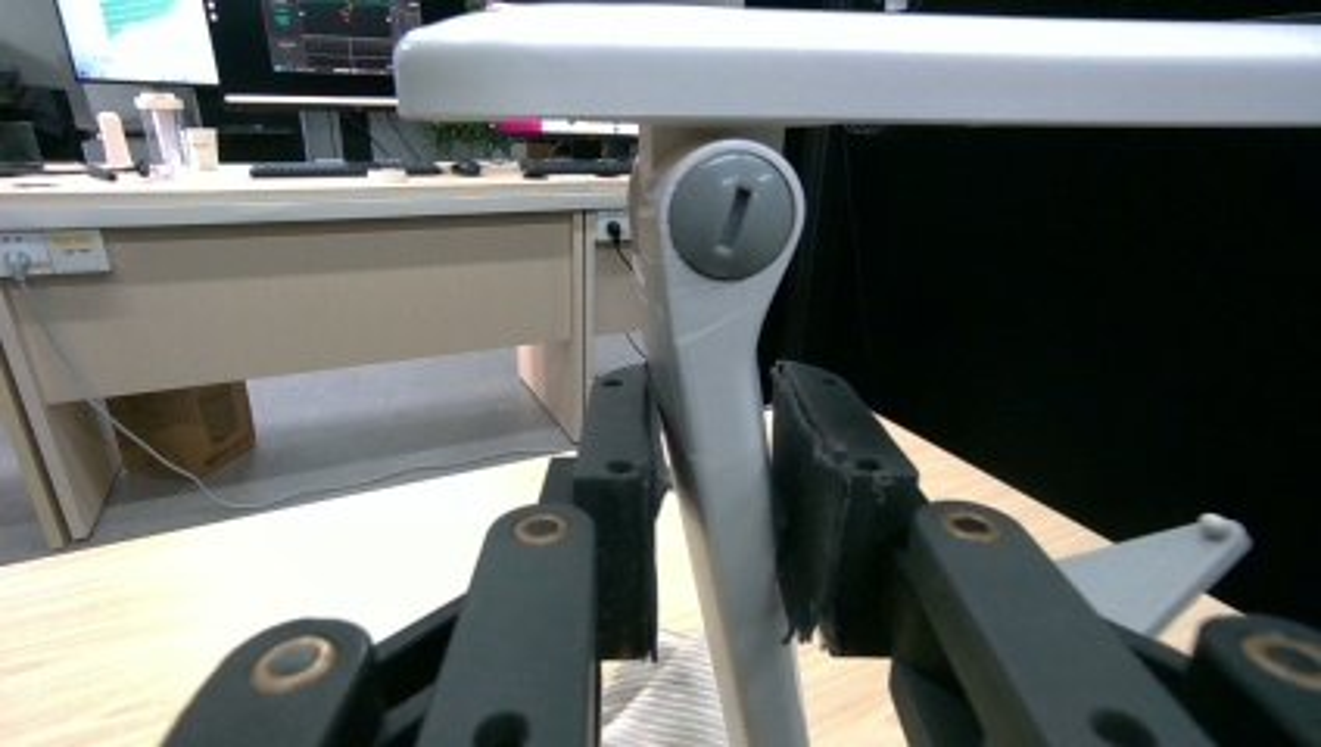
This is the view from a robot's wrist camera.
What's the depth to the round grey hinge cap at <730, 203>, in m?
From the lens, the round grey hinge cap at <730, 203> is about 0.072 metres away.
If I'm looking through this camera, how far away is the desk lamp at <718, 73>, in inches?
The camera sees the desk lamp at <718, 73> at a depth of 2.4 inches.
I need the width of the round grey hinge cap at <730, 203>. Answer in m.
For the round grey hinge cap at <730, 203>, the width is 0.014 metres.
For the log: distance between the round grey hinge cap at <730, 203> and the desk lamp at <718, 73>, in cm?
The actual distance between the round grey hinge cap at <730, 203> and the desk lamp at <718, 73> is close to 1.5 centimetres.
